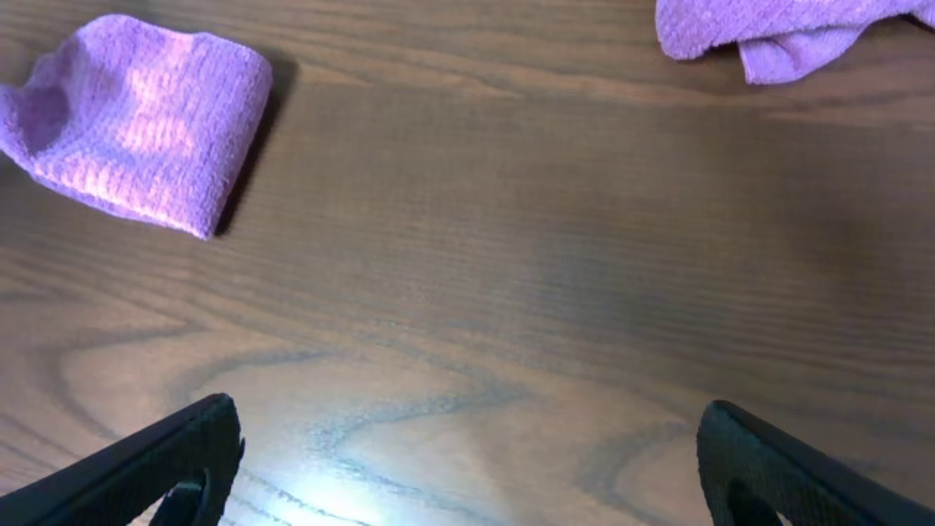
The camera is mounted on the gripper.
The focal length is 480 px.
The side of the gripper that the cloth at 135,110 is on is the left.
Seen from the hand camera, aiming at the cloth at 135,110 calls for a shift up.
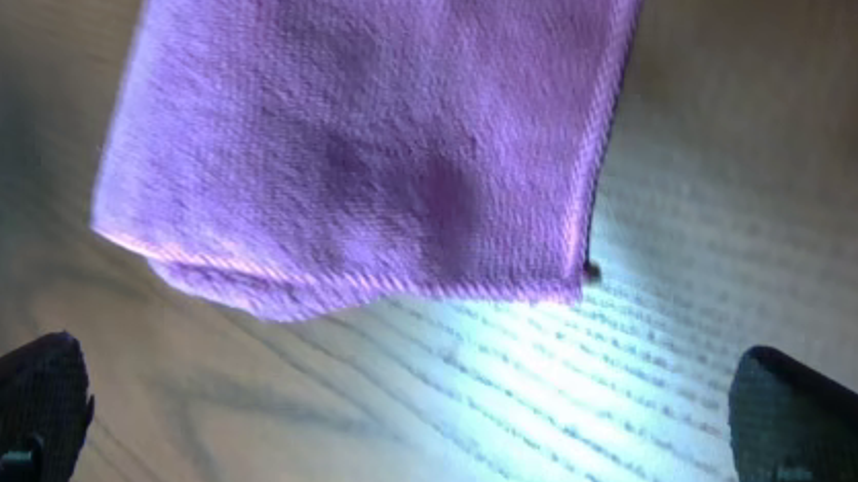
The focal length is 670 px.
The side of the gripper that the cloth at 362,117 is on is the left.
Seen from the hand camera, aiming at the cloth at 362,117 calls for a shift up.
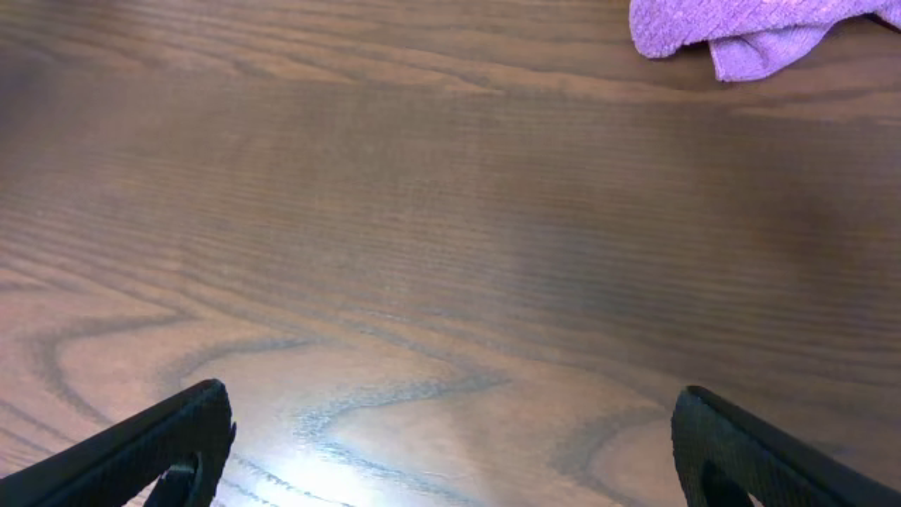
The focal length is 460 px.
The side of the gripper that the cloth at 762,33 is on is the right.
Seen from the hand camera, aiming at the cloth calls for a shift up.
